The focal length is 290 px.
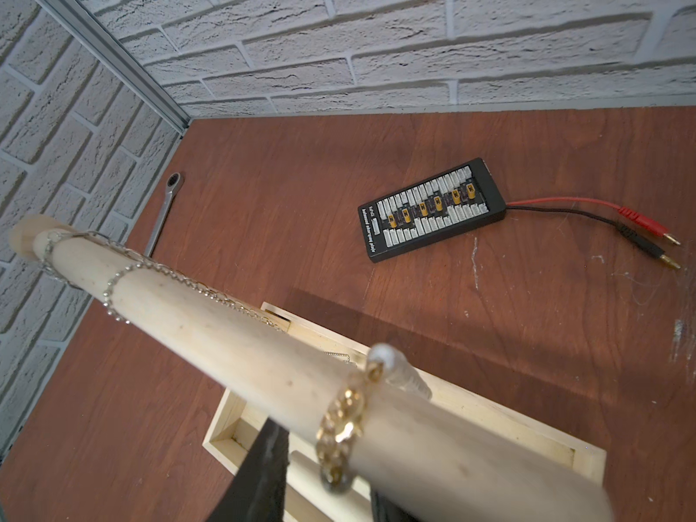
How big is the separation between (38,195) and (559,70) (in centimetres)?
77.3

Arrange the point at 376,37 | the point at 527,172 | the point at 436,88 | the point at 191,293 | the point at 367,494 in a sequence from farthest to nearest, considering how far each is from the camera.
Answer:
the point at 436,88
the point at 376,37
the point at 527,172
the point at 367,494
the point at 191,293

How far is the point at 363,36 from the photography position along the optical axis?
1.141ft

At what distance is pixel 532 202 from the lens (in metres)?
0.299

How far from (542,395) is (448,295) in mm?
103

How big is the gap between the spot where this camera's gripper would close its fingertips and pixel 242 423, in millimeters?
282

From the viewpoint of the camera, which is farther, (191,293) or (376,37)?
(376,37)

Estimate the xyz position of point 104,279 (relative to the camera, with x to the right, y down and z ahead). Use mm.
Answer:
(-88, 6, 100)

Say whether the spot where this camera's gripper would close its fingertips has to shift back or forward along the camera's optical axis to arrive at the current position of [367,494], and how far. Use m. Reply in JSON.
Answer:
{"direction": "forward", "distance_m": 0.156}

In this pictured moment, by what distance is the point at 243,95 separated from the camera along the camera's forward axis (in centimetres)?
52.2

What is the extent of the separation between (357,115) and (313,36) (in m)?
0.109

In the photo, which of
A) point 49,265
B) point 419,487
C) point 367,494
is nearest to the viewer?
point 419,487

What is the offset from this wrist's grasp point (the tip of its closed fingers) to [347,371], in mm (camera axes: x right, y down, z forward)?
(6, -26, -29)

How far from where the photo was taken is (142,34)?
1.569 ft

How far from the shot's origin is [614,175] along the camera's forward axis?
29.0 centimetres

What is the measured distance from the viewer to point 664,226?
10.38 inches

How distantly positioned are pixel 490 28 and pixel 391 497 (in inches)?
14.86

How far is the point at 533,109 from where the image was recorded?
355mm

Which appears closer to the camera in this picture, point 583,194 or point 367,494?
point 367,494

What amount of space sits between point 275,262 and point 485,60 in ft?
1.079

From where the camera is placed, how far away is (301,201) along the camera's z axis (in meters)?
0.413

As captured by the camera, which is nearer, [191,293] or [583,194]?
[191,293]

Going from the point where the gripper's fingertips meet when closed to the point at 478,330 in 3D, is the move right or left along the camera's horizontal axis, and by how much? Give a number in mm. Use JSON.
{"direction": "right", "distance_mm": 125}

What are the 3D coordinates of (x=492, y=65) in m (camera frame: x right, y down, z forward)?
(0.156, -0.199, 0.327)

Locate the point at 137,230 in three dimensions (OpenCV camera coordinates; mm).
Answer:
(-400, -54, 530)

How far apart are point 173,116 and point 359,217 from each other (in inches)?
21.70

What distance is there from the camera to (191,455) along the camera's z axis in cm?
33.5
